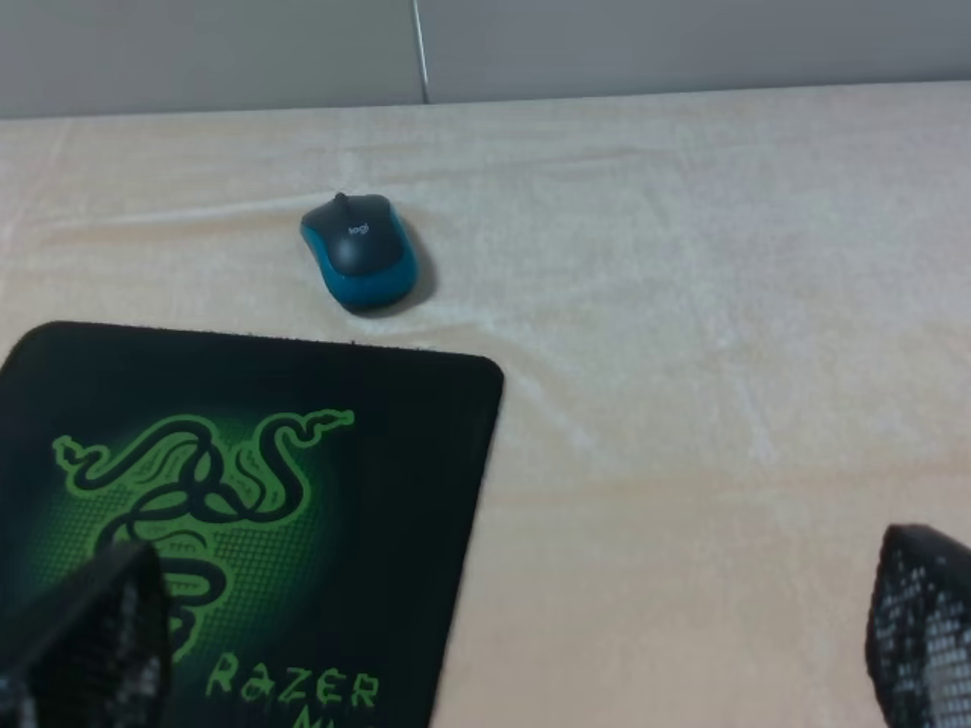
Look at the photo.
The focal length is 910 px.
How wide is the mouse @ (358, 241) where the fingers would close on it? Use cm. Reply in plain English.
The mouse @ (358, 241) is approximately 5.3cm in width.
